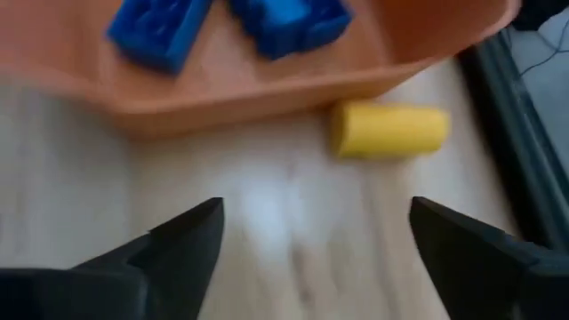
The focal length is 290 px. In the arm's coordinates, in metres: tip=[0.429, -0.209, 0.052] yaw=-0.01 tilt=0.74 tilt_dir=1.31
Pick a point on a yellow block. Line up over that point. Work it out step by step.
Yellow block: pixel (394, 129)
Going straight down, the gripper lands at: (285, 230)
Offset right in the image ≈ 0.056 m
Offset up in the image ≈ 0.055 m
Image right, in the arm's axes = (cos(yaw), sin(yaw)) = (cos(-0.01), sin(-0.01)) = (1.000, -0.010)
Image up, in the arm's axes = (-sin(yaw), cos(yaw)) = (0.010, 1.000)
Move = offset right · image right + offset up · image up = 0.056 · (1.000, -0.010) + 0.055 · (0.010, 1.000) = (0.057, 0.054) m
Target = tip + move = (0.429, -0.209) + (0.057, 0.054) = (0.486, -0.155) m
Distance to move = √(0.057² + 0.054²) = 0.079 m
Lined up already (within 0.02 m)? 0.079 ≥ 0.02, so no
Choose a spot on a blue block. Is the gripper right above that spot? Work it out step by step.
Blue block: pixel (155, 26)
Going straight down, the gripper lands at: (285, 230)
Offset right in the image ≈ -0.078 m
Offset up in the image ≈ 0.098 m
Image right, in the arm's axes = (cos(yaw), sin(yaw)) = (cos(-0.01), sin(-0.01)) = (1.000, -0.010)
Image up, in the arm's axes = (-sin(yaw), cos(yaw)) = (0.010, 1.000)
Move = offset right · image right + offset up · image up = -0.078 · (1.000, -0.010) + 0.098 · (0.010, 1.000) = (-0.077, 0.099) m
Target = tip + move = (0.429, -0.209) + (-0.077, 0.099) = (0.352, -0.110) m
Distance to move = √((-0.077)² + 0.099²) = 0.125 m
Lined up (within 0.02 m)? 0.125 ≥ 0.02, so no
